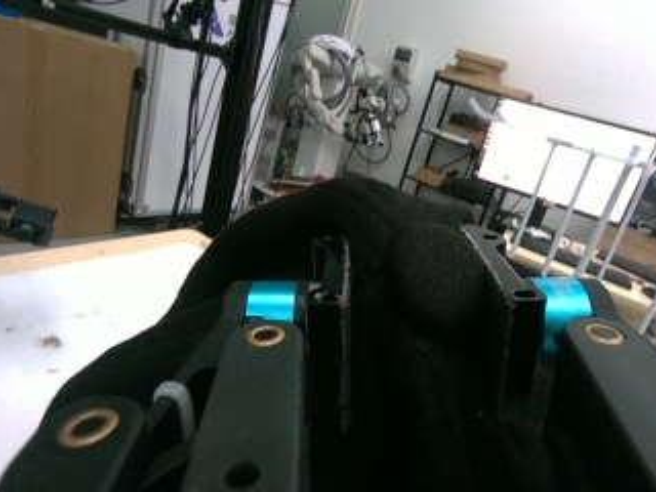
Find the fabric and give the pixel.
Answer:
(396, 236)

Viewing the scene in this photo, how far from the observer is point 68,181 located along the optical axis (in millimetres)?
2040

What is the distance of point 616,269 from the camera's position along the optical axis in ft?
5.579

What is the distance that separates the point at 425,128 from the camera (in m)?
3.445

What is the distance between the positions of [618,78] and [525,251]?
6.657 feet

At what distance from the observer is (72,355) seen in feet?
1.806

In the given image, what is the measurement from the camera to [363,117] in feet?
11.306

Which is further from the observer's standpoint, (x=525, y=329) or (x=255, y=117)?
(x=255, y=117)

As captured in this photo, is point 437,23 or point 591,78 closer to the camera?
point 591,78

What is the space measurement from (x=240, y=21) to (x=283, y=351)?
64.99 inches

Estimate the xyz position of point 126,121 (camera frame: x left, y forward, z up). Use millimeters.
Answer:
(931, 2126, 576)

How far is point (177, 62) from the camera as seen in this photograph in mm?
2072

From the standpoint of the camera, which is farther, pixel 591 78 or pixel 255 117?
pixel 591 78

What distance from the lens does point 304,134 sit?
3.512 meters

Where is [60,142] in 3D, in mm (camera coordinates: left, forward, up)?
(1126, 1954, 439)

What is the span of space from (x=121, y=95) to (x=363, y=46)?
2.290m

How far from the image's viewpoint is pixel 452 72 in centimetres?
327.3

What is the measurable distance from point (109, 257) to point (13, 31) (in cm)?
143.9
